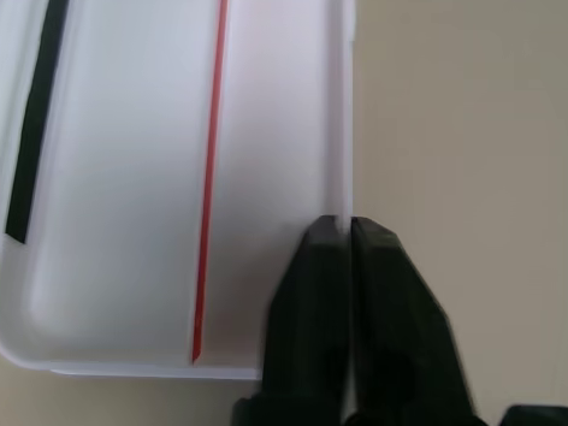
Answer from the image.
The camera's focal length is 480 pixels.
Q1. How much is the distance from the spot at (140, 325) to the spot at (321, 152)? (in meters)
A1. 0.064

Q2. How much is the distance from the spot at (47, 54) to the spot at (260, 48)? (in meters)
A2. 0.060

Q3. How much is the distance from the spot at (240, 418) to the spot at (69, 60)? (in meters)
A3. 0.114

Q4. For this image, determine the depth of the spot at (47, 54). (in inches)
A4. 5.4

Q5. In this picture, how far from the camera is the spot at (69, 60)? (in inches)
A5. 5.3

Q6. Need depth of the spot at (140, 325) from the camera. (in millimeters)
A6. 116

